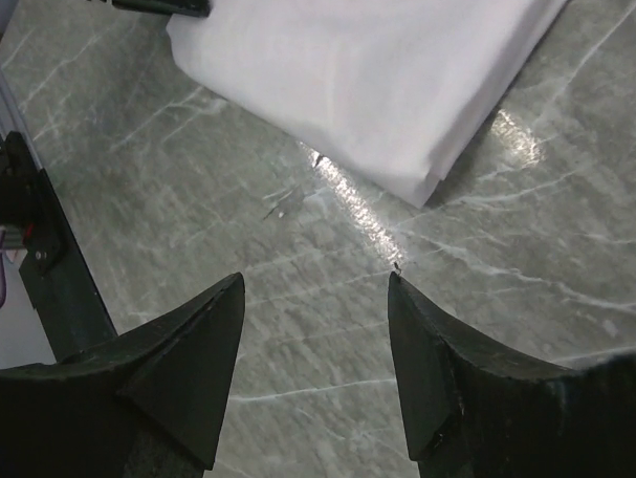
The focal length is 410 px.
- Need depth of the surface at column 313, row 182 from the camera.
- About 31.7 cm.
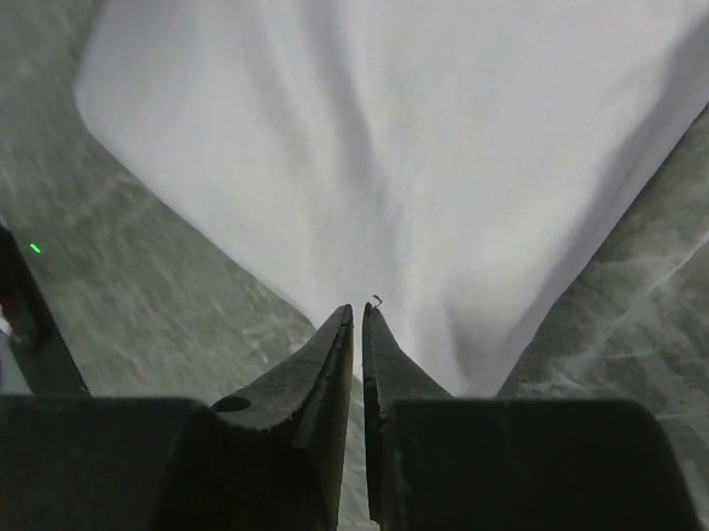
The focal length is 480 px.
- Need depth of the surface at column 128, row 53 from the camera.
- About 25.5 cm.
